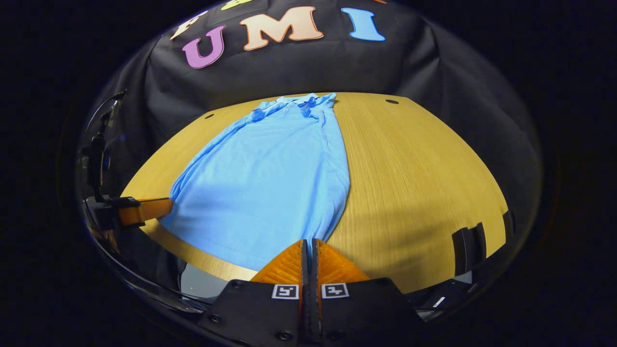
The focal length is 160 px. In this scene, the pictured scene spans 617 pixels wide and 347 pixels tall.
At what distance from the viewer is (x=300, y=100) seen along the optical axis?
503 mm

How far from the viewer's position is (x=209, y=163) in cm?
29.6

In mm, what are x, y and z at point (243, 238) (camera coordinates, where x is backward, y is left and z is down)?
(-170, 83, 88)

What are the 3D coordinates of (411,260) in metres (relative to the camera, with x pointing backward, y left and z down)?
(-0.121, -0.119, 0.109)

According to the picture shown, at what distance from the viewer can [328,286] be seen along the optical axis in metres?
0.064

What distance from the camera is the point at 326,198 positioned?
0.661 ft

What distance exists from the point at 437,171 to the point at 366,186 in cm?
15.8

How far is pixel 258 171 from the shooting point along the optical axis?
0.257m

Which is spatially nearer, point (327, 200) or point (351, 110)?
point (327, 200)

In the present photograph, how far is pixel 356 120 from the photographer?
363mm

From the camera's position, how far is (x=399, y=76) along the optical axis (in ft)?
1.650

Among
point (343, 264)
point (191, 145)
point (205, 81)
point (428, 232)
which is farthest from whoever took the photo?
point (205, 81)

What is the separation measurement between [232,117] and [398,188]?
61.0cm

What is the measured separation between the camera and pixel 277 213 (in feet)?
0.637

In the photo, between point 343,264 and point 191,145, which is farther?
point 191,145

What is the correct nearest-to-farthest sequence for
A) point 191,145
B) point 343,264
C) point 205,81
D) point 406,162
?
point 343,264
point 406,162
point 191,145
point 205,81

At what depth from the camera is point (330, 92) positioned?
62.3cm

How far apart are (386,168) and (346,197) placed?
0.096m

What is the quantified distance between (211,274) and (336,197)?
207mm

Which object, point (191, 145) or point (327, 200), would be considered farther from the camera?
point (191, 145)

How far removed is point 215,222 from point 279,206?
0.104m

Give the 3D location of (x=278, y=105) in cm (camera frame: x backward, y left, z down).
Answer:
(-47.8, 10.6, -28.3)

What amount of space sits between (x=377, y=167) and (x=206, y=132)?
1.833 feet
